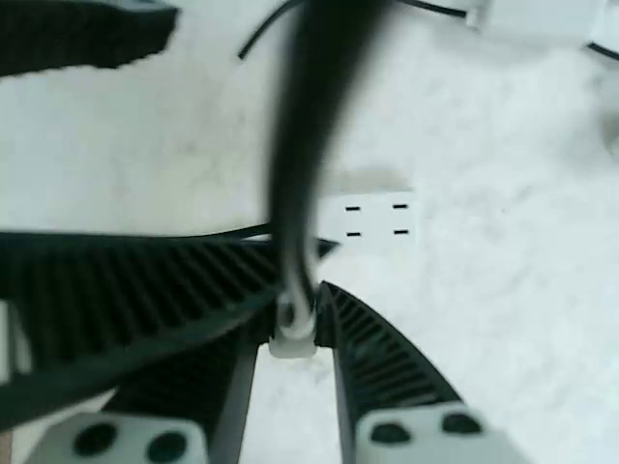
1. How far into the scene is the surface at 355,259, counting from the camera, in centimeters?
22.6 centimeters
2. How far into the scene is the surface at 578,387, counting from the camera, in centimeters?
22.1 centimeters
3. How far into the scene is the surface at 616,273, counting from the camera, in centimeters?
22.3 centimeters
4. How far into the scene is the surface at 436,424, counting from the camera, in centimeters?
7.6 centimeters
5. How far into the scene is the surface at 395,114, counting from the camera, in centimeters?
23.1 centimeters
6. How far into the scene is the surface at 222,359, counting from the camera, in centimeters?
9.7 centimeters
